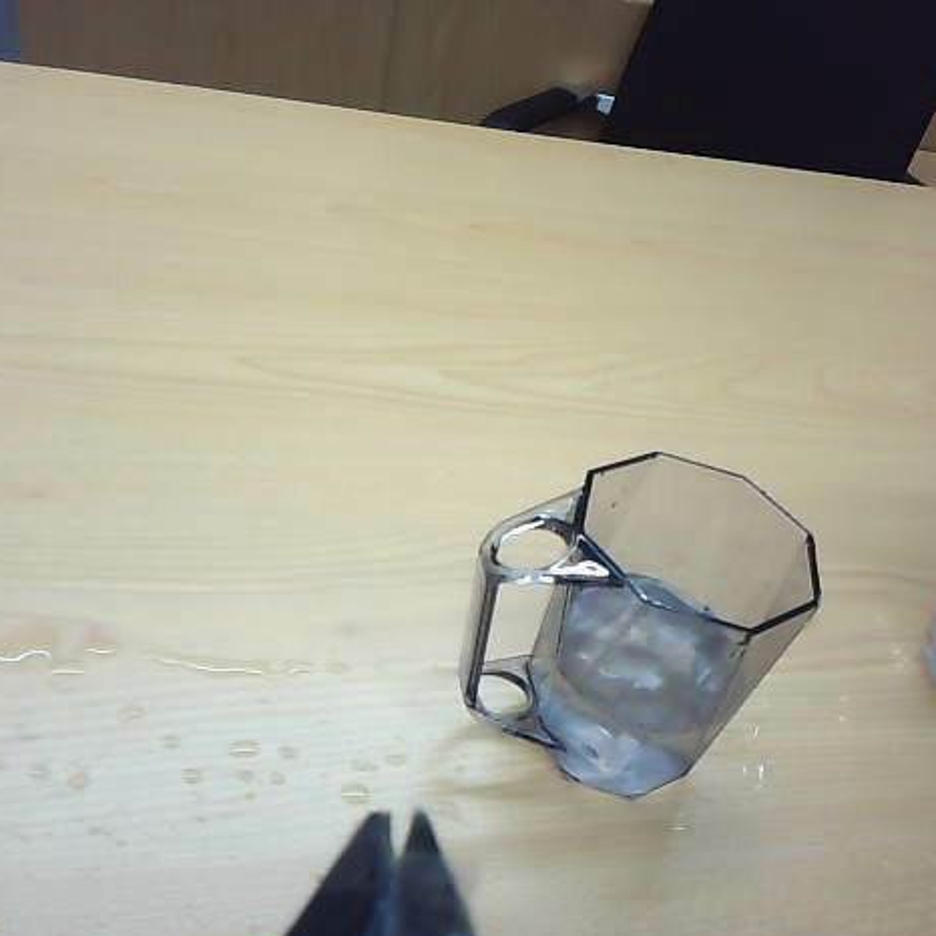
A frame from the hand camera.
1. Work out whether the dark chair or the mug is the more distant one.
The dark chair.
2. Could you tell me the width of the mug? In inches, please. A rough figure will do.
Around 4 inches.
